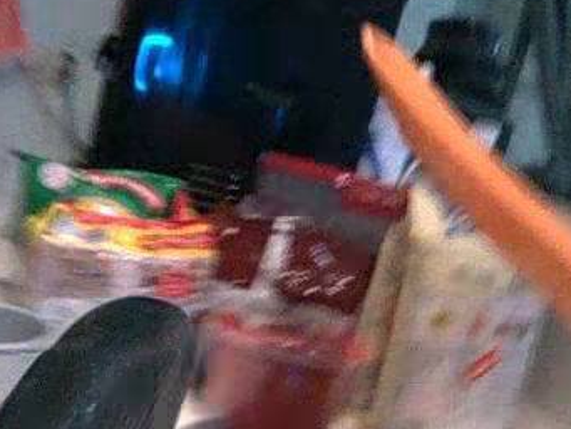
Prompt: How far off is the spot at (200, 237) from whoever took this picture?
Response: Approximately 596 mm.

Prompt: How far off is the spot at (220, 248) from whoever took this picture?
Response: Approximately 603 mm.

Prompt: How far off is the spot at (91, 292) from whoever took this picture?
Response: Approximately 546 mm.

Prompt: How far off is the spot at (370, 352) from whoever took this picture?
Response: Approximately 584 mm.

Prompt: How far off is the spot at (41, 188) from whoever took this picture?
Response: Approximately 613 mm.

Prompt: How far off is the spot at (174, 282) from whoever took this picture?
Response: Approximately 570 mm.

